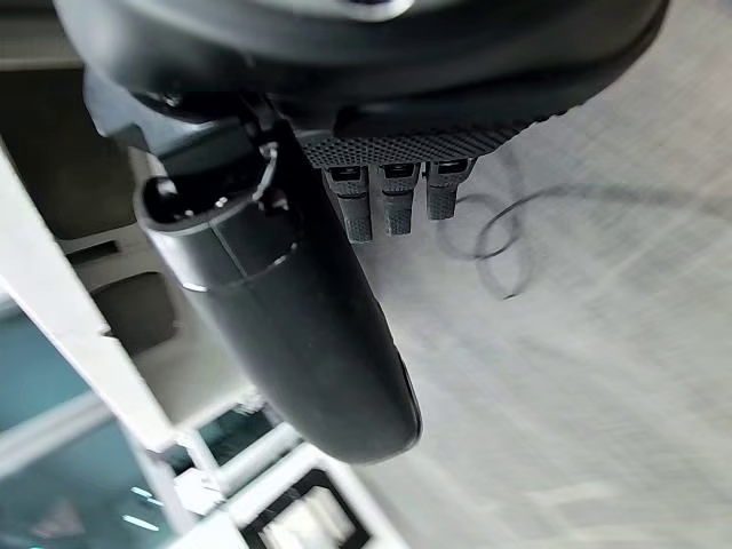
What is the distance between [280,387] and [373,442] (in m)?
0.028

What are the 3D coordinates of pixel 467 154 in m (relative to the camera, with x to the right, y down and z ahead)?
(0.025, -0.032, 0.084)

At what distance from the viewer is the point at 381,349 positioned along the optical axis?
8.0 centimetres

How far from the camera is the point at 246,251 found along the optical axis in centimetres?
5.6

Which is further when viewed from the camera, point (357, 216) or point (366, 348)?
point (357, 216)

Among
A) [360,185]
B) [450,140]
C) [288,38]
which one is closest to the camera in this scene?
[288,38]

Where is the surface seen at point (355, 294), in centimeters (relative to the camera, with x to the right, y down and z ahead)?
(-0.2, 0.2, 7.2)

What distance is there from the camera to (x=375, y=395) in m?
0.080

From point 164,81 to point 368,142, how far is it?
0.138ft

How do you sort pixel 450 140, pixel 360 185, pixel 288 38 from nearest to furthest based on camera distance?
pixel 288 38, pixel 450 140, pixel 360 185

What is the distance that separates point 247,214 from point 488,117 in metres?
0.045

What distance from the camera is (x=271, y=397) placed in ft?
0.245

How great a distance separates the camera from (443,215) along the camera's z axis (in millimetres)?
165

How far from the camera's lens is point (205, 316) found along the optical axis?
6.5cm

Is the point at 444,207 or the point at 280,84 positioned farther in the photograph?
the point at 444,207

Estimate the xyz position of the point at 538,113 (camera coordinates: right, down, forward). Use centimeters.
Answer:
(3.0, -3.0, 6.0)

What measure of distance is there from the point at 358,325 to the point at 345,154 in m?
0.041

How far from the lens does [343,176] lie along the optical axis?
0.116m

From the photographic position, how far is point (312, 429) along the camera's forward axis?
0.259 ft

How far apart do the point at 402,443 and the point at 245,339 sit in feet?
0.165

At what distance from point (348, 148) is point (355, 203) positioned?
0.060 meters

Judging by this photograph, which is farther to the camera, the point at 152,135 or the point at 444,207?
the point at 444,207

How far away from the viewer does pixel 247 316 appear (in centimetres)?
6.2
